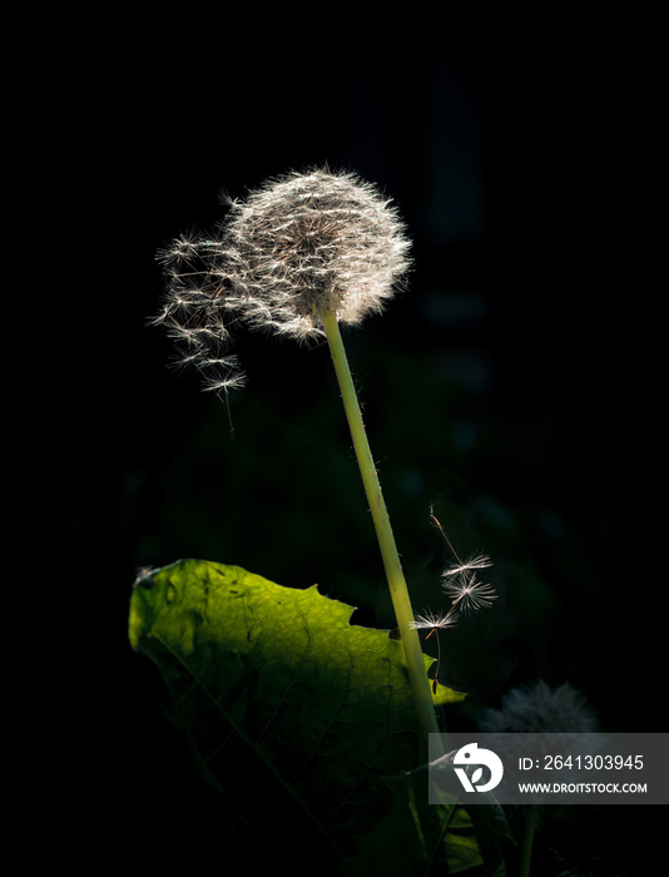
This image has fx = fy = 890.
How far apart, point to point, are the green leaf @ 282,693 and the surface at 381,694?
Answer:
0.025 m
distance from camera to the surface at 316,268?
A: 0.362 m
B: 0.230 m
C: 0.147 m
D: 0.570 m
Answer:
B
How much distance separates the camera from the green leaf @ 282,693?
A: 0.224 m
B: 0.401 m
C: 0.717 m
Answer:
A
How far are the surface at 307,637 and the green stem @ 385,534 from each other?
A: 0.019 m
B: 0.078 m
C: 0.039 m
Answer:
C
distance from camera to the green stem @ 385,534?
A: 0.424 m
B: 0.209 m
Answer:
B
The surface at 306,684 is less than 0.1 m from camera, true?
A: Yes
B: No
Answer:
B
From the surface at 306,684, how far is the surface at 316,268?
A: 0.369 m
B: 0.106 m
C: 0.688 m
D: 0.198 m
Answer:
B
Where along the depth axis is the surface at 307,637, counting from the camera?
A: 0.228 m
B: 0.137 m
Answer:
A
